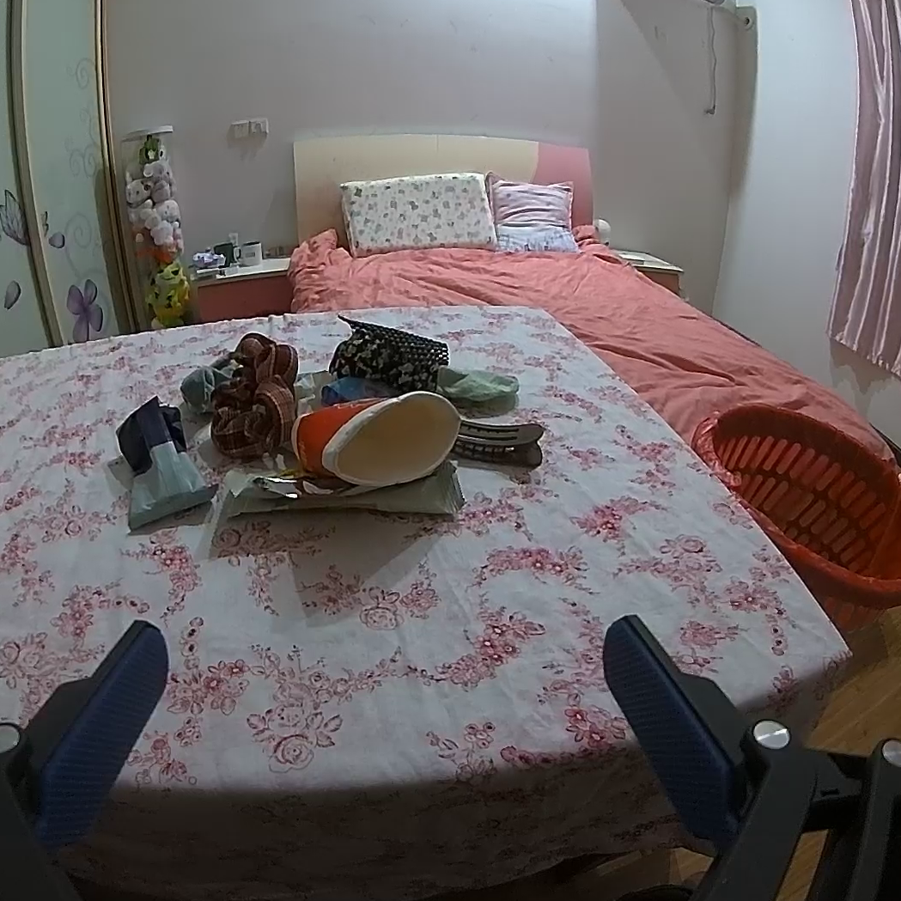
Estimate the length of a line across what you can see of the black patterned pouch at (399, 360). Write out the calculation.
Physical span ≈ 7.9 cm
Endpoints: (338, 346), (437, 370)
Span in pixels = √((437 - 338)² + (370 - 346)²) = 102 px
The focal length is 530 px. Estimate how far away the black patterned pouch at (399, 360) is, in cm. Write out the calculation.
Distance from the camera = focal length · physical span / span in pixels = 530 · 7.9 / 102 = 41.0 cm
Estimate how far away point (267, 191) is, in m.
2.161
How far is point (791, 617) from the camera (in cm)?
23.5
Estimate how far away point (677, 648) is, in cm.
22.9
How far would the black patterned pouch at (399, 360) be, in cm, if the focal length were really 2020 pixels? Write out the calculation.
Distance from the camera = focal length · physical span / span in pixels = 2020 · 7.9 / 102 = 156.5 cm
